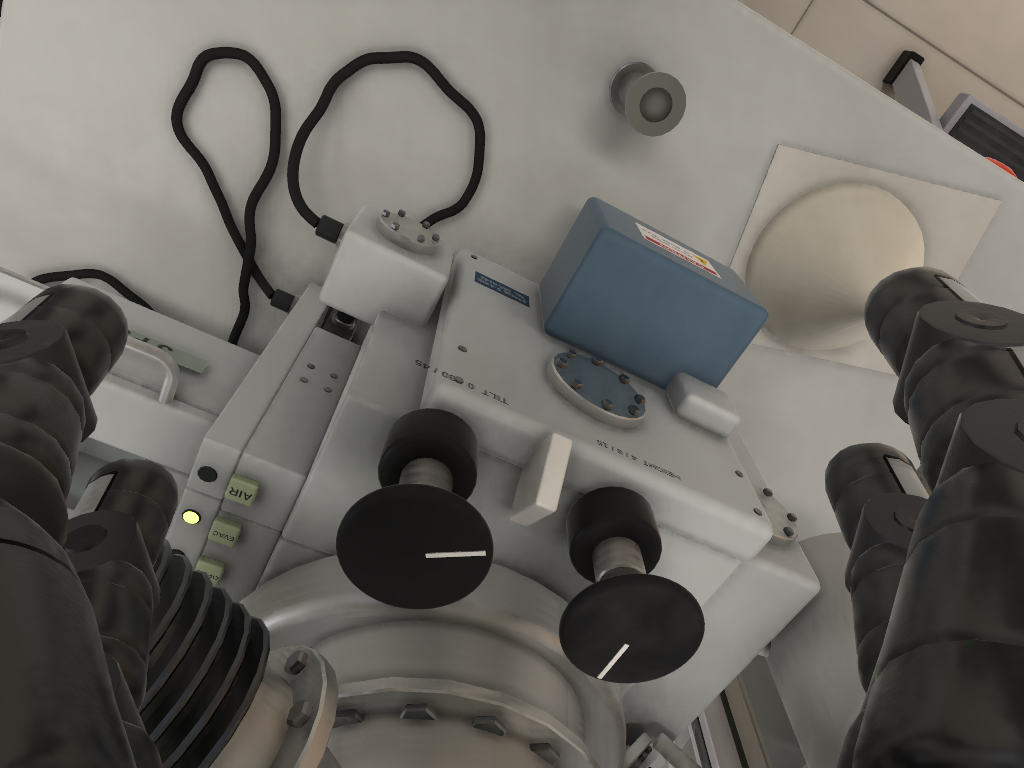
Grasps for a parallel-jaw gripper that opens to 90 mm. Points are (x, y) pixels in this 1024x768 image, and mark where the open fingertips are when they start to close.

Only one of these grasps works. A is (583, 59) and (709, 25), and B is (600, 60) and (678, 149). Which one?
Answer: B

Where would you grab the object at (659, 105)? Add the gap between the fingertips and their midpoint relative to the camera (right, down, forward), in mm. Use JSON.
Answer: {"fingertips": [[620, 138], [674, 57]], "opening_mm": 62, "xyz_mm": [94, -199, 494]}

